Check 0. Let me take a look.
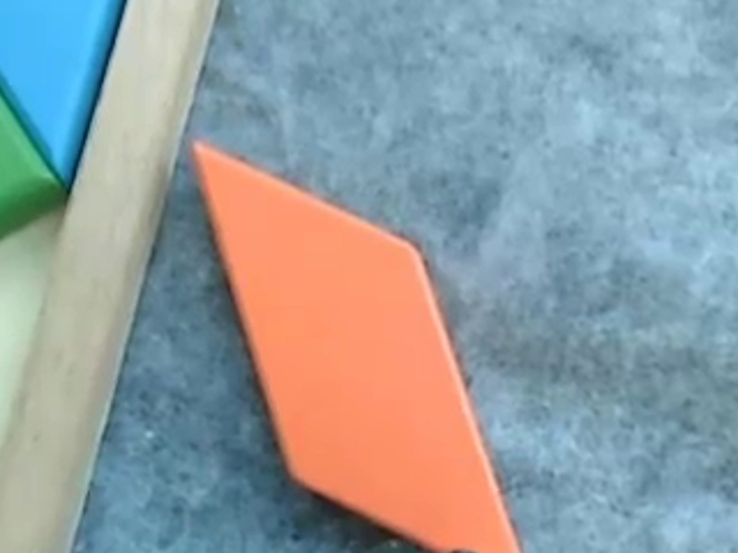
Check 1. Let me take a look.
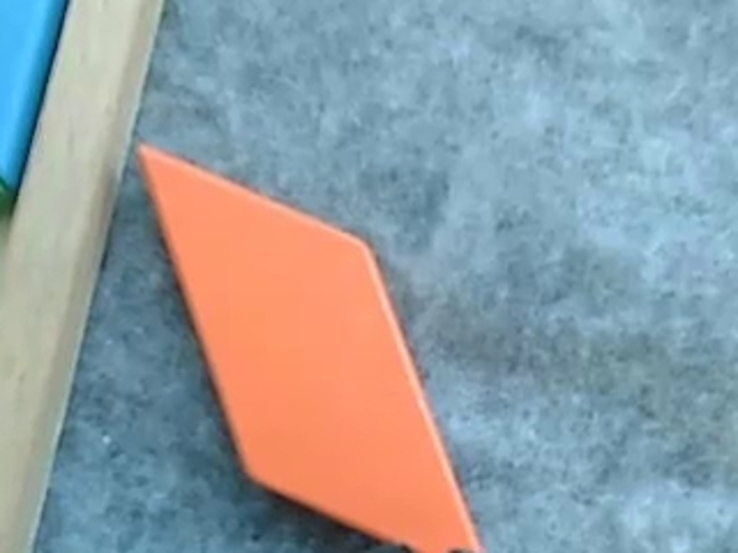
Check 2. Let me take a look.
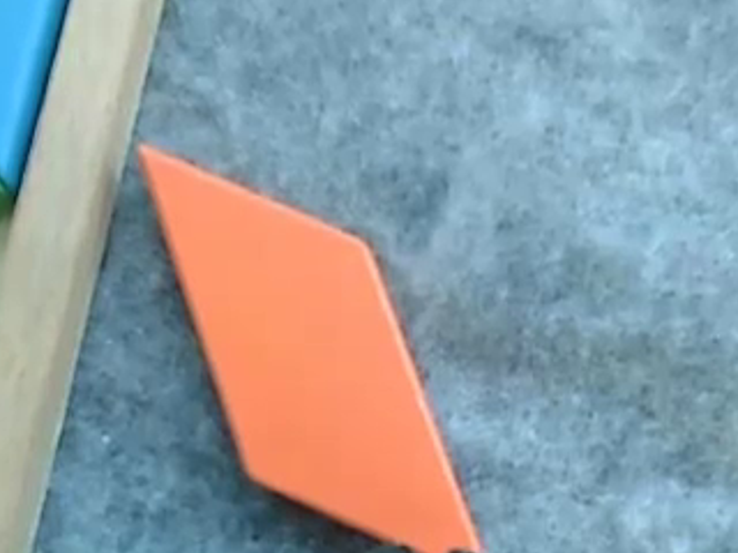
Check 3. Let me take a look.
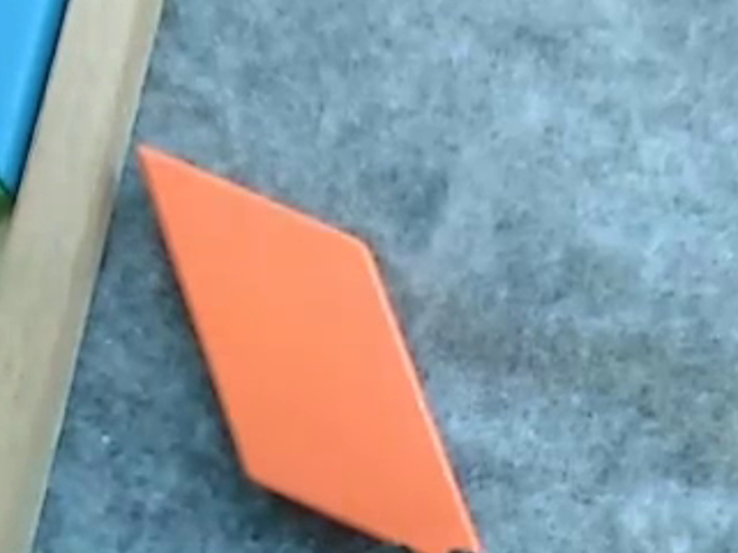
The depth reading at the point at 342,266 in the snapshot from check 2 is 13.9 centimetres.
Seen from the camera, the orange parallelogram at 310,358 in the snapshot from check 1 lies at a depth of 13.6 centimetres.
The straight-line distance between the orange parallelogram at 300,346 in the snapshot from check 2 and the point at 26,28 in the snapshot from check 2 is 5.9 centimetres.
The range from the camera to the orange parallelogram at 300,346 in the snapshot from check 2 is 13.7 centimetres.
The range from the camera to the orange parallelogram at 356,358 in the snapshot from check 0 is 13.6 centimetres.
